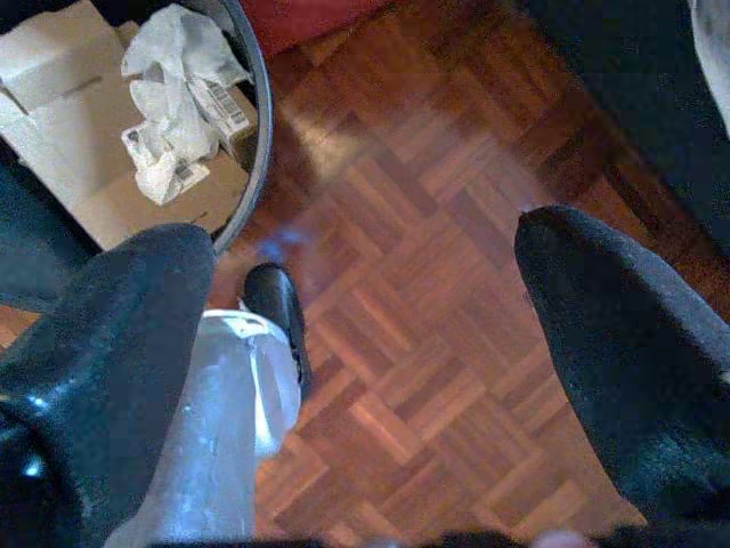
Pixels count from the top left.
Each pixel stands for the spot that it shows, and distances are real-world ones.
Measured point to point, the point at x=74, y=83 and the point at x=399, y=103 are 0.368 m apart.
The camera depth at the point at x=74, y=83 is 0.414 m.
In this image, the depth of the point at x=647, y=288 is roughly 0.066 m.
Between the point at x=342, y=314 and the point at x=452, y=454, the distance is 0.261 m.
